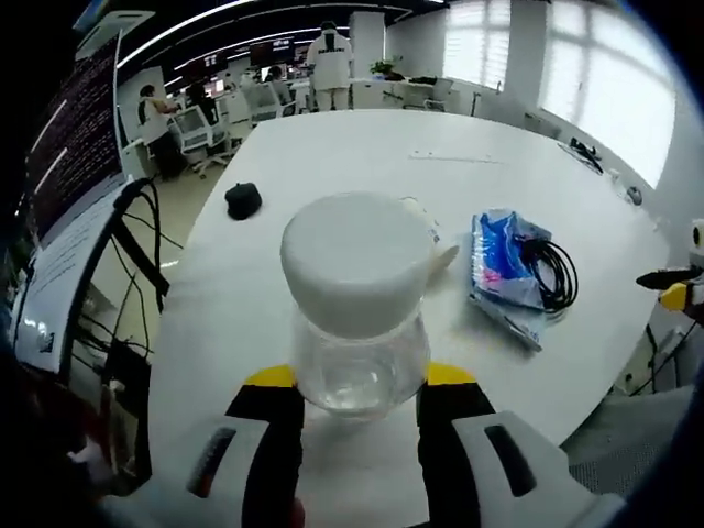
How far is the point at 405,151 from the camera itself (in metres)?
0.516

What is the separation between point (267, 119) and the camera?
2.108m

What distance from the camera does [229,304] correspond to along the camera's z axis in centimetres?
23.6

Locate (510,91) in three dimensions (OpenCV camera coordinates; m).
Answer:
(2.064, -2.330, 2.004)

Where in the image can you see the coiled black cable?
(550, 271)

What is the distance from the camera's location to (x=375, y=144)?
1.785 ft

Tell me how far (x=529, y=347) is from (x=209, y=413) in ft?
1.107

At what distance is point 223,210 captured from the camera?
0.359m

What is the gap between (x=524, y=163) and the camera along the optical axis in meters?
0.550

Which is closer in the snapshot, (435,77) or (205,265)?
(205,265)

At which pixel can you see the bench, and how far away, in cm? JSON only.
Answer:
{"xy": [330, 143], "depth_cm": 55.8}

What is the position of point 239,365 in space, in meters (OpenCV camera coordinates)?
(-0.118, 0.101, 0.190)

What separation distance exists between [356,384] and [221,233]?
339 millimetres

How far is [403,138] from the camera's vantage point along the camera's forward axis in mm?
591

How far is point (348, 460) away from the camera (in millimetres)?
137

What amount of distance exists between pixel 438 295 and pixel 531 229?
20.5 cm

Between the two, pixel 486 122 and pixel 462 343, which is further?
pixel 486 122

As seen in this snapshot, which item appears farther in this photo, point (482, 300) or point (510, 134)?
point (510, 134)

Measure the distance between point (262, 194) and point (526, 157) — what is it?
826mm

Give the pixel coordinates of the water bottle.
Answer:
(355, 320)
